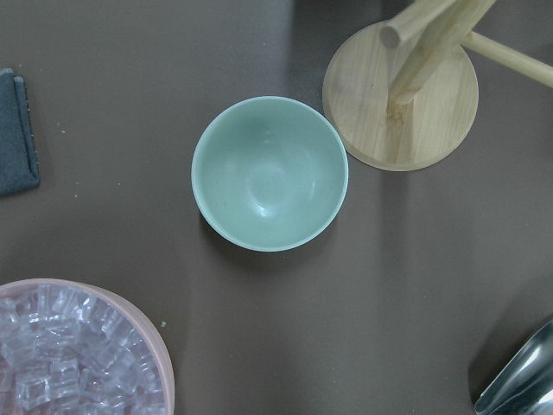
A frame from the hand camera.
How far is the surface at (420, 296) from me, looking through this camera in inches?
Approximately 15.1 in.
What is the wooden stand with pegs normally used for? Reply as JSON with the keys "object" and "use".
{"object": "wooden stand with pegs", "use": "hanging mugs or cups"}
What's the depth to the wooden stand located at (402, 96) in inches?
Approximately 14.5 in.
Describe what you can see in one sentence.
A pale green bowl sits on a dark grey surface, with a wooden peg stand, a folded dark cloth, a pink container of clear plastic-looking pieces and a shiny metal object around it.
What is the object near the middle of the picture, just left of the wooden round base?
A pale green bowl
